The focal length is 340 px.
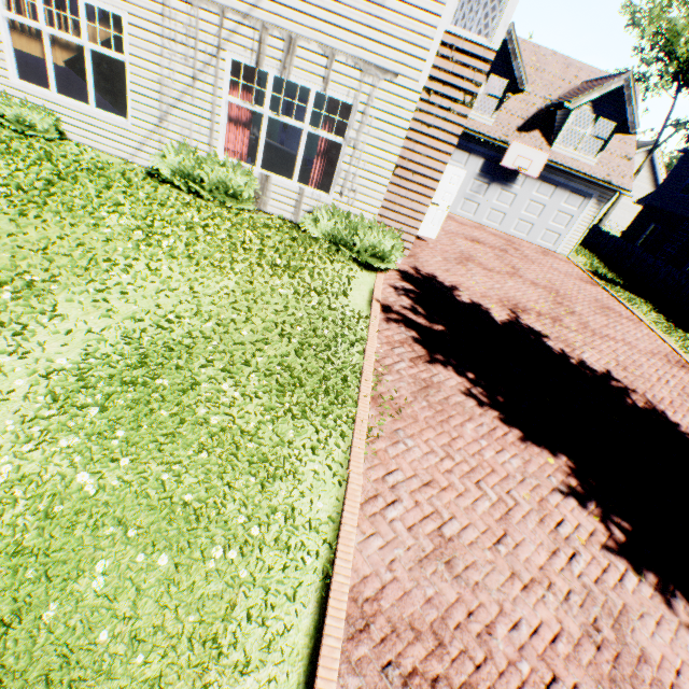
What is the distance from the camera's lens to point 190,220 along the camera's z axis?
22.8 ft

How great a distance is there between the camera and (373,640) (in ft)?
10.8

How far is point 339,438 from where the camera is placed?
4.80m

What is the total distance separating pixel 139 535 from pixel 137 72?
9228 millimetres

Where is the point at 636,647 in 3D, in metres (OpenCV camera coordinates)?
(3.32, 3.44, 3.91)

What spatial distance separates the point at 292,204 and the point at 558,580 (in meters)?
8.63

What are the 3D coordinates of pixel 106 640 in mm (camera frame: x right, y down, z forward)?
(-1924, 2384, 2779)

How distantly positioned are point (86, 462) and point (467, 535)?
175 inches

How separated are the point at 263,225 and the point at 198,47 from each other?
3846 mm

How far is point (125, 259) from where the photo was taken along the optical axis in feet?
19.6

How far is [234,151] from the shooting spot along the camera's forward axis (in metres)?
8.44

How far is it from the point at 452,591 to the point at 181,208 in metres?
7.85

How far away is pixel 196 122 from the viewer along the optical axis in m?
7.88

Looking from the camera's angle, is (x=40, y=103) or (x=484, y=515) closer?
(x=484, y=515)

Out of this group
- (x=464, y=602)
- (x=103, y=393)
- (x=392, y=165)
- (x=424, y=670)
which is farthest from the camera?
(x=392, y=165)

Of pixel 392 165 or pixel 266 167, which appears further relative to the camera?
pixel 266 167

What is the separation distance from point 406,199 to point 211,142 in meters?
4.82

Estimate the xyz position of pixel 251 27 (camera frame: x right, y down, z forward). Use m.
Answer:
(-1.85, -6.29, 6.84)

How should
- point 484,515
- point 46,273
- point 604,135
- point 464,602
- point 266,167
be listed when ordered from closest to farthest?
point 464,602 < point 484,515 < point 46,273 < point 266,167 < point 604,135

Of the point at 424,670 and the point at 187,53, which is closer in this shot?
the point at 424,670

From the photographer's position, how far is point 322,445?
4527mm

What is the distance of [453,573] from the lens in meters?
3.93

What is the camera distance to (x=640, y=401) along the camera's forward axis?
25.7 feet
